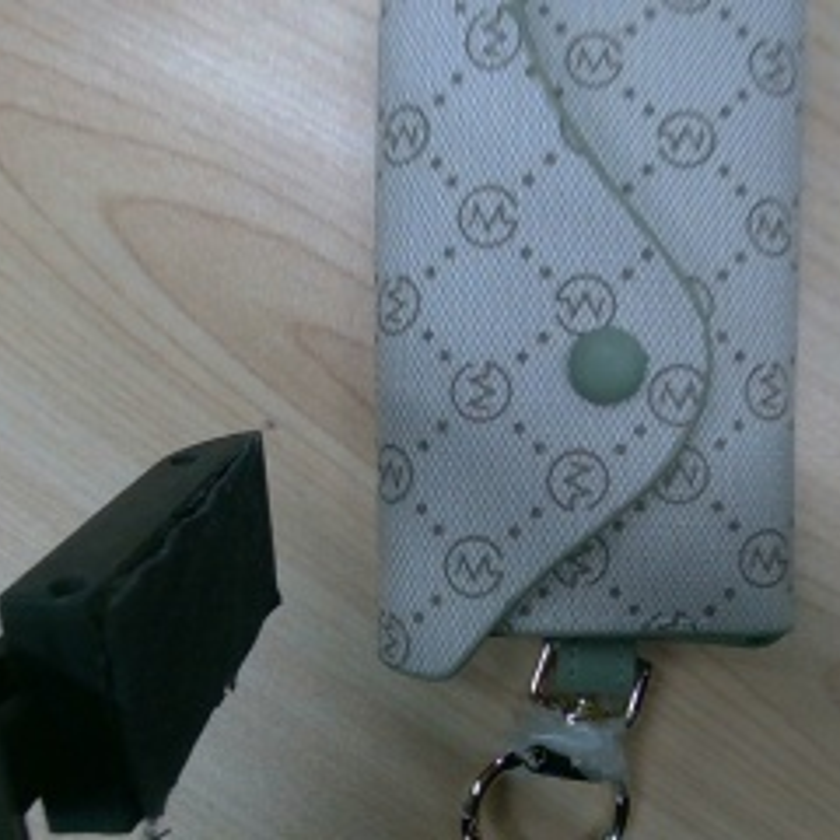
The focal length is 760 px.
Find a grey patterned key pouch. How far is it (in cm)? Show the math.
Position in the image: (593, 117)
Endpoints: (379, 360), (792, 360)
Apparent size = 792 - 379 = 413 px
True size ≈ 6.0 cm
Depth = focal length × true size / apparent size = 760 × 6.0 / 413 = 11.0 cm
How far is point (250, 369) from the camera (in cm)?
13.0
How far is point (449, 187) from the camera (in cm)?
10.6
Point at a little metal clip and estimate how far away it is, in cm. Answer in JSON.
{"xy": [575, 726], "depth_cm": 12.0}
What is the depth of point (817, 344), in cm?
13.0
